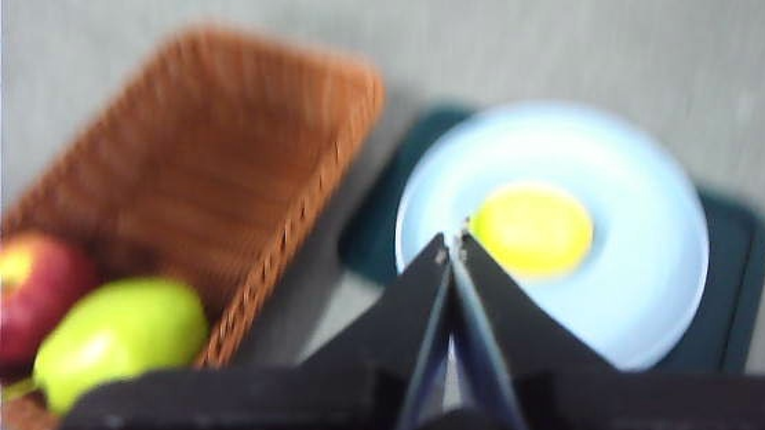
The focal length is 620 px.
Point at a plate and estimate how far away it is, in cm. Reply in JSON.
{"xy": [648, 257], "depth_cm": 40.3}
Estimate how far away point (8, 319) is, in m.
0.341
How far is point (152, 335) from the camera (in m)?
0.333
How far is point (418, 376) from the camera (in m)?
0.083
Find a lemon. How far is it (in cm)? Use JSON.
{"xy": [534, 229], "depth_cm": 37.2}
